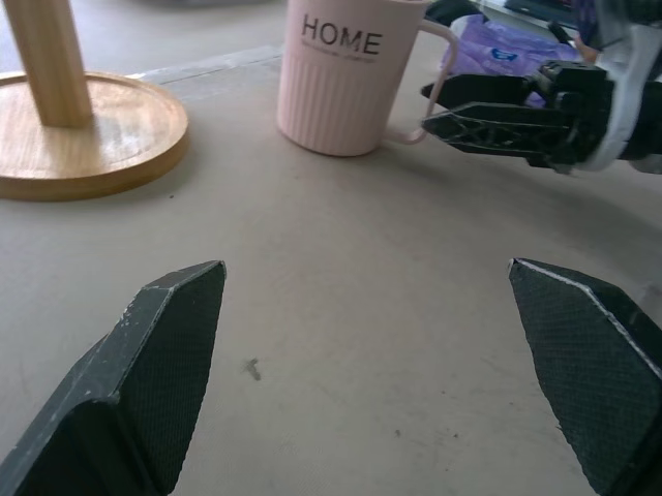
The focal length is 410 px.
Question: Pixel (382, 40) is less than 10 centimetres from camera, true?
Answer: no

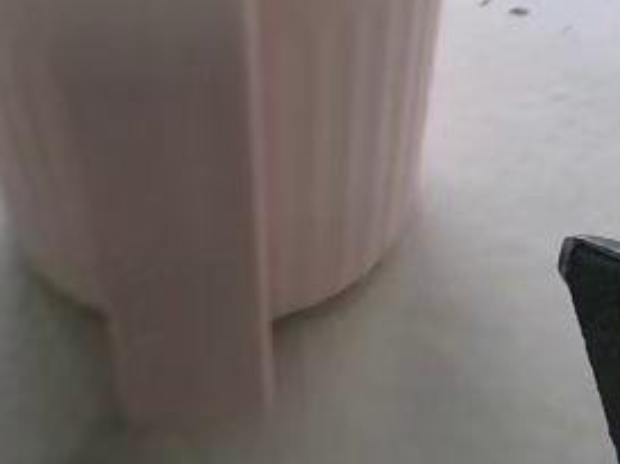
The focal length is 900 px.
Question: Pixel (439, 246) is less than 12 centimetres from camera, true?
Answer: no

